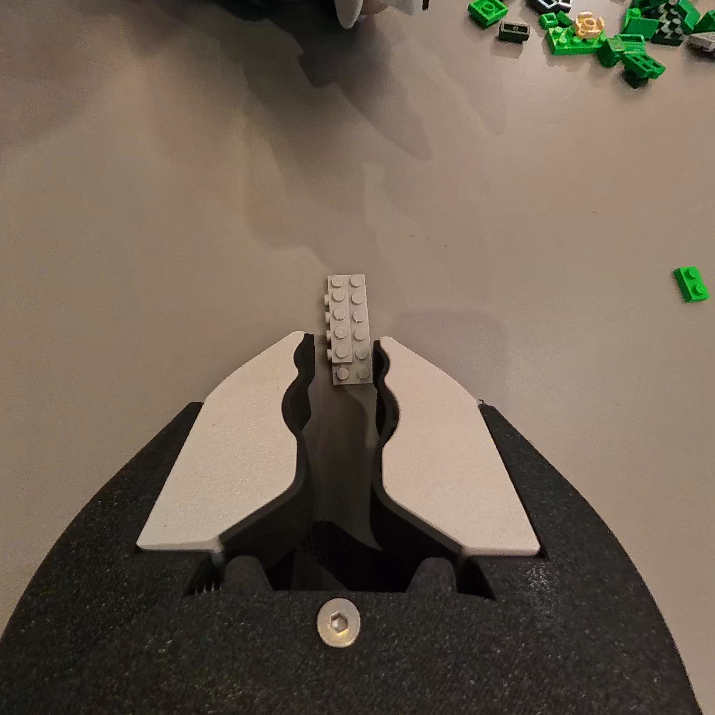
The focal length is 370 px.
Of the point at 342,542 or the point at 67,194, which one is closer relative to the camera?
the point at 342,542

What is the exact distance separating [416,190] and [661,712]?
0.182 m

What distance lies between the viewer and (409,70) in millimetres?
204

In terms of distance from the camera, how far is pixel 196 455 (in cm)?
7.7

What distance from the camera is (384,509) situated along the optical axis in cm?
6.9

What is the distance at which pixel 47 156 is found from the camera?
0.557 feet

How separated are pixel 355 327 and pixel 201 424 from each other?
82mm

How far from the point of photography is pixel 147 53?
0.194m

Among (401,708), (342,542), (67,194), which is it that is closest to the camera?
(401,708)

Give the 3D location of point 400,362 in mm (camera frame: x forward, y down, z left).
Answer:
(110, 2, -12)

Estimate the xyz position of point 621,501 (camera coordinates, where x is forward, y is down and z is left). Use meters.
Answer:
(0.143, 0.055, -0.099)

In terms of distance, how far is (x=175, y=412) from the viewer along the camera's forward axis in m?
0.139

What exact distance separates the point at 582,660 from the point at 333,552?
9.6 cm

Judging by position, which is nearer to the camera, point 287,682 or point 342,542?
point 287,682

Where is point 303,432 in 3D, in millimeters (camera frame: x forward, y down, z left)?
(141, 29, 21)

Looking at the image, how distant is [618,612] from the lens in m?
0.055

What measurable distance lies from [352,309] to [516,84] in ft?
0.529

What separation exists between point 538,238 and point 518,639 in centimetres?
17.0

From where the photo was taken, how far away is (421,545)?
67 millimetres

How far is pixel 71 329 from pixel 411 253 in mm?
146

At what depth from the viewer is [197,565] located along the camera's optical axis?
2.27 inches

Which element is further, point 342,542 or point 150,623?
point 342,542

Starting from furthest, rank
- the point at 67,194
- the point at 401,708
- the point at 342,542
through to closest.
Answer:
1. the point at 67,194
2. the point at 342,542
3. the point at 401,708
